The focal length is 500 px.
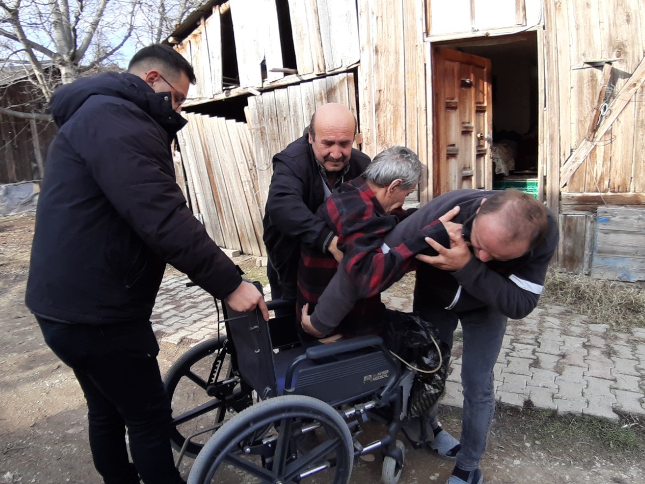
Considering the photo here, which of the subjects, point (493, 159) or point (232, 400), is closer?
point (232, 400)

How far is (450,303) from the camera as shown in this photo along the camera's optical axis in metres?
2.33

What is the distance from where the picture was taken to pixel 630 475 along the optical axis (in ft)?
8.72

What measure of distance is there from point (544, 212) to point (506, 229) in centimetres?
18

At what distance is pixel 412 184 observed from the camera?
2287 millimetres

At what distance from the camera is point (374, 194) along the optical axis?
7.46ft

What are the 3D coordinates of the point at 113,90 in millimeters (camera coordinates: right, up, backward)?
(-769, 555, -1820)

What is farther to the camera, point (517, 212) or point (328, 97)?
point (328, 97)

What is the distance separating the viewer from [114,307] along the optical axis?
185 centimetres

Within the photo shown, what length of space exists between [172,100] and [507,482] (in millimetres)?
2461

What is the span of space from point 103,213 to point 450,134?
4898 mm

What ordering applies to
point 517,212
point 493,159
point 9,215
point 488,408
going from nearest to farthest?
point 517,212 < point 488,408 < point 493,159 < point 9,215

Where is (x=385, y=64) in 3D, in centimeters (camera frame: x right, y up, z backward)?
(70, 198, -564)

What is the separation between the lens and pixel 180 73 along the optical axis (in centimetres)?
208

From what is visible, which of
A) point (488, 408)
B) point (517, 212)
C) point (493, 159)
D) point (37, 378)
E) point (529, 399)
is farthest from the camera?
point (493, 159)

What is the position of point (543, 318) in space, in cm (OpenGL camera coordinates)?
(199, -69, -463)

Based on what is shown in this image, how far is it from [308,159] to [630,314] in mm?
3513

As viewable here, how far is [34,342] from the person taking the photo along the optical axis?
4.65 metres

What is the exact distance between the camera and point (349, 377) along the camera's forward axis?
7.44 ft

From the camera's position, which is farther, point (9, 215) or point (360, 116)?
point (9, 215)

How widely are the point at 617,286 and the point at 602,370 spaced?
5.70 feet

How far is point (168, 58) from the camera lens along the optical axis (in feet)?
6.73

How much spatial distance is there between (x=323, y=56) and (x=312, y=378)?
4.77 m
